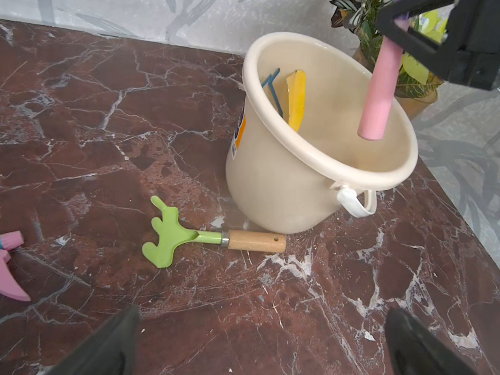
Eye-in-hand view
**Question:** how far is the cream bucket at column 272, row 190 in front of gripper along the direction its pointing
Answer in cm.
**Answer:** Approx. 19.8 centimeters.

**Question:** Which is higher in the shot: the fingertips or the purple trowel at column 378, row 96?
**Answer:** The purple trowel at column 378, row 96.

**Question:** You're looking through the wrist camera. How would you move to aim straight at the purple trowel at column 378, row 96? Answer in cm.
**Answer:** 11.4 centimeters to the right / 3.4 centimeters up.

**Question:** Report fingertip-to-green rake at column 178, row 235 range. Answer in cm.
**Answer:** Approx. 24.6 centimeters.

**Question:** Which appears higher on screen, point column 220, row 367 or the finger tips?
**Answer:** The finger tips.

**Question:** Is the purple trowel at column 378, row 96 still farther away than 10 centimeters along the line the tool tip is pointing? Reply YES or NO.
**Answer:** YES.

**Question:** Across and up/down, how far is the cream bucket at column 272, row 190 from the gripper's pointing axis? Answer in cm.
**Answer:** 1.4 centimeters to the right / 6.6 centimeters down.

